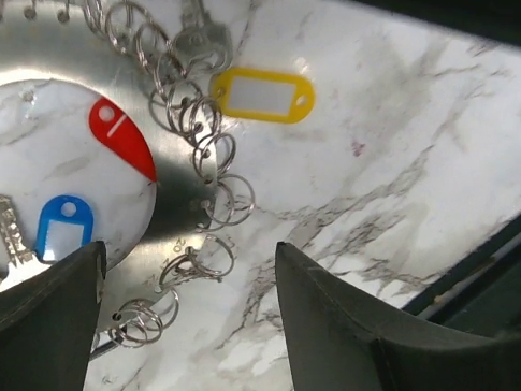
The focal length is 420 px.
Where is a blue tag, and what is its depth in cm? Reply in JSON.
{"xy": [67, 210], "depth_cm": 17.9}
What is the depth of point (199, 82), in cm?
18.1
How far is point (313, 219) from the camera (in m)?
0.218
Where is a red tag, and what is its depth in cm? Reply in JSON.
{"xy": [112, 127], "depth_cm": 17.4}
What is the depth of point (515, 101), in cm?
23.7
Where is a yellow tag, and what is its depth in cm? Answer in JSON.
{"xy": [248, 92], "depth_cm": 18.9}
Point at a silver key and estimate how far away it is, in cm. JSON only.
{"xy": [24, 264], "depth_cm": 18.0}
